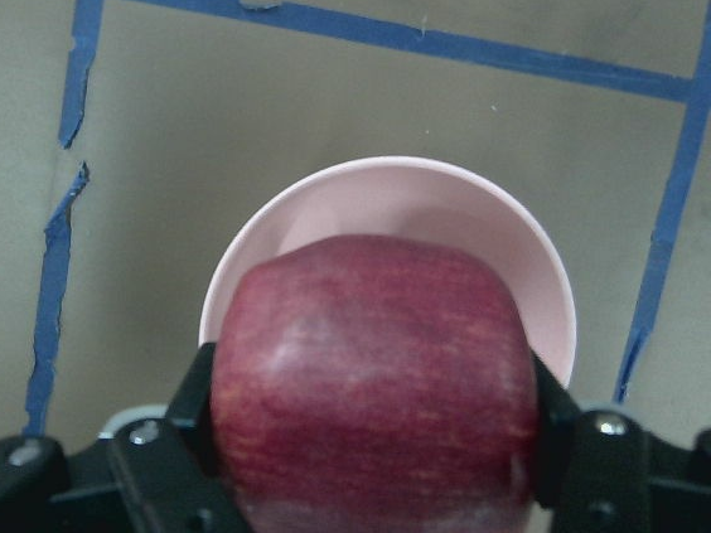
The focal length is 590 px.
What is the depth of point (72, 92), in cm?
22.2
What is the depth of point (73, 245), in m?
0.230
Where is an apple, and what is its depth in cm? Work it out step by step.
Pixel: (373, 403)
Endpoints: (212, 383), (535, 383)
Size in the image = 535 - 212 = 323 px
Real size ≈ 6.5 cm
Depth = focal length * real size / size in the image = 590 * 6.5 / 323 = 11.9 cm
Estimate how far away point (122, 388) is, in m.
0.239
